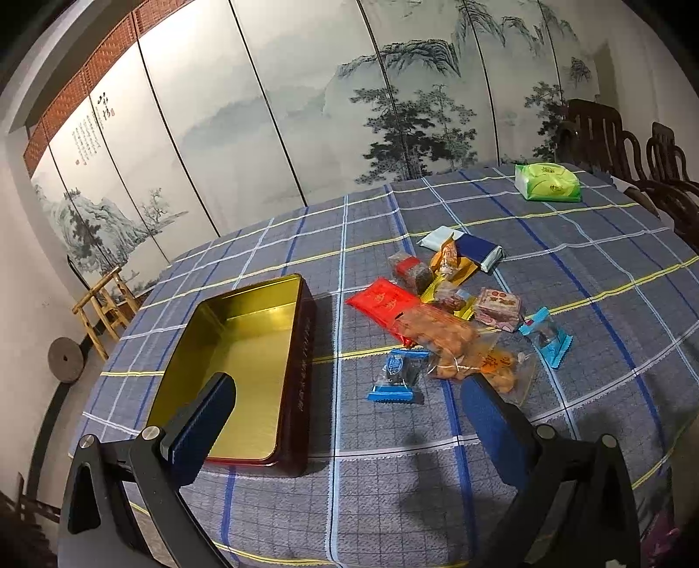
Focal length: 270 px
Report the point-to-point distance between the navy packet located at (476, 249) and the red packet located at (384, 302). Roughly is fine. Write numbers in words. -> Fifteen centimetres
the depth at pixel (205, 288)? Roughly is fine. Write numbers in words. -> Fifty-one centimetres
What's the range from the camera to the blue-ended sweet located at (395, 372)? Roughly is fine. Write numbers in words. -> Twenty-three centimetres
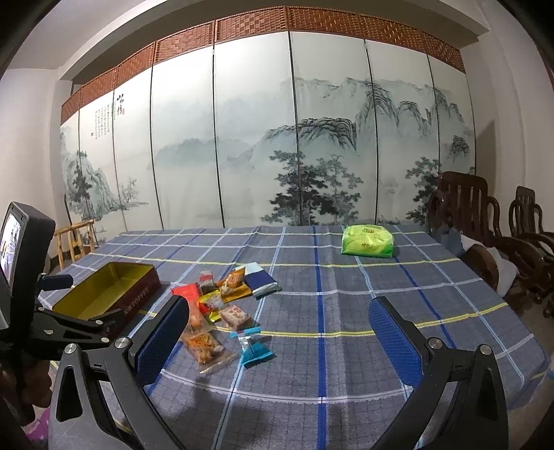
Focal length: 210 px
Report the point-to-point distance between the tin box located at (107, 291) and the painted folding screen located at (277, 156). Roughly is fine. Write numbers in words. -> One hundred six centimetres
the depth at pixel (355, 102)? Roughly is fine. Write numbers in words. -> One hundred three centimetres
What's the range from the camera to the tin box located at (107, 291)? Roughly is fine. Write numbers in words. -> Thirty-nine centimetres
